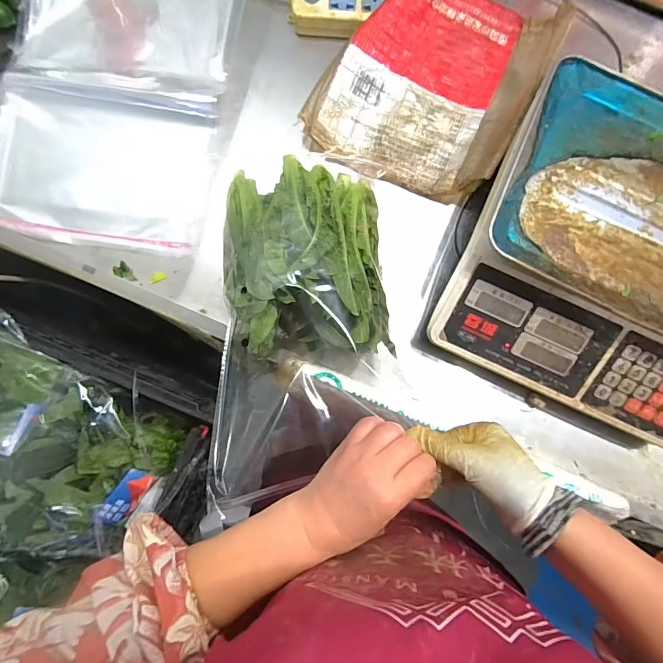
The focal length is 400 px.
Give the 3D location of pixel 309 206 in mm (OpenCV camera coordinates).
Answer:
(-21, -123, 384)

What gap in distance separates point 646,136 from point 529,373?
28.0 cm

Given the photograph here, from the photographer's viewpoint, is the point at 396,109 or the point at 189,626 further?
the point at 396,109

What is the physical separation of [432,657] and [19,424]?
43.4 cm

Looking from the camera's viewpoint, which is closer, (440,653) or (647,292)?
(440,653)

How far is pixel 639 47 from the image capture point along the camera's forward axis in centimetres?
51.9

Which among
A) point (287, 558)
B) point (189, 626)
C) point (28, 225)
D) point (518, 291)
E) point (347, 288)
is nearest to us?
point (189, 626)

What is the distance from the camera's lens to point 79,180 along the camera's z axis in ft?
1.570

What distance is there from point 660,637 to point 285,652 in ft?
0.832

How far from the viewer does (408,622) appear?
0.709 ft

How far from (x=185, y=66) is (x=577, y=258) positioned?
1.708 feet

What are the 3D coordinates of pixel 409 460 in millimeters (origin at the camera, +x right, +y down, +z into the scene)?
(63, 103, 323)

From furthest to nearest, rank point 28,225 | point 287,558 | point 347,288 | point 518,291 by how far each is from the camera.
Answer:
point 28,225 → point 518,291 → point 347,288 → point 287,558

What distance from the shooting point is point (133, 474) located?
16.67 inches

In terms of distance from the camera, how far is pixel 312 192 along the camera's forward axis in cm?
39.0

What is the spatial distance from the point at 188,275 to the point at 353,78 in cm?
31.7

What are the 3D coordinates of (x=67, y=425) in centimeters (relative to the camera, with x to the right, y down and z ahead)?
(-26.0, 9.2, 40.3)

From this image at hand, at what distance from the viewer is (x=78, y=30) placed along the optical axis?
0.490 m

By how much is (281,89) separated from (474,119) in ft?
0.834

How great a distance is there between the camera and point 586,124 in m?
0.399

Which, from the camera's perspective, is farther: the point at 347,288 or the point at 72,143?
the point at 72,143

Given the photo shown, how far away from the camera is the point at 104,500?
0.416 m

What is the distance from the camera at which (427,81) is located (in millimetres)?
496
